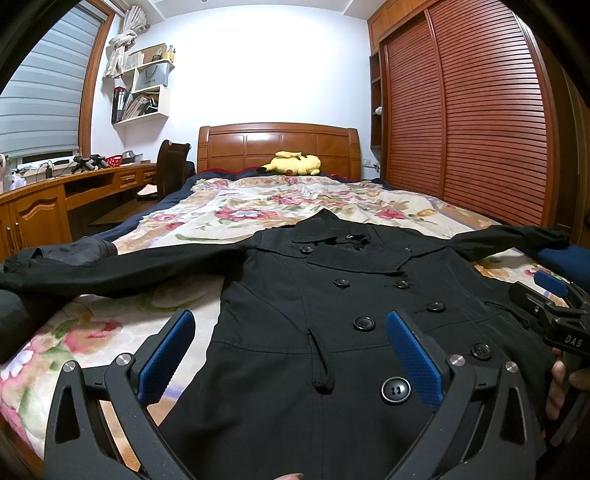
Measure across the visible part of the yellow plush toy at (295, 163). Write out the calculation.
Physical span ≈ 36.3 cm
Opposite edges: (270, 161), (321, 165)
Span in the image = √((321 − 270)² + (165 − 161)²) = 51 px
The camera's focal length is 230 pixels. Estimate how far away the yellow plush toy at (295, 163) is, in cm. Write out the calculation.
Distance = focal length × physical span / span in the image = 230 × 36.3 / 51 = 163.7 cm
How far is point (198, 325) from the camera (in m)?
0.225
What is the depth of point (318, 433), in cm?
11.0
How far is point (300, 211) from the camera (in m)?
0.759
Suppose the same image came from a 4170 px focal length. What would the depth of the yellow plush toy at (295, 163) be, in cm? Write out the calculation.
Distance = focal length × physical span / span in the image = 4170 × 36.3 / 51 = 2968.1 cm
